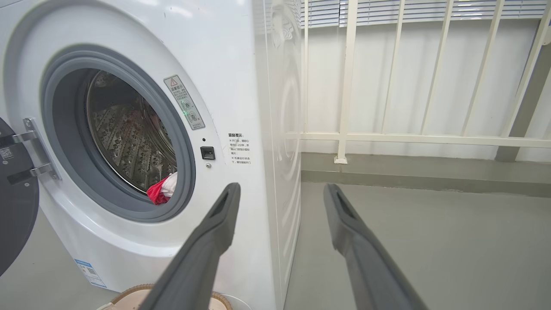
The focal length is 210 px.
- white railing position in the image: [409, 137]
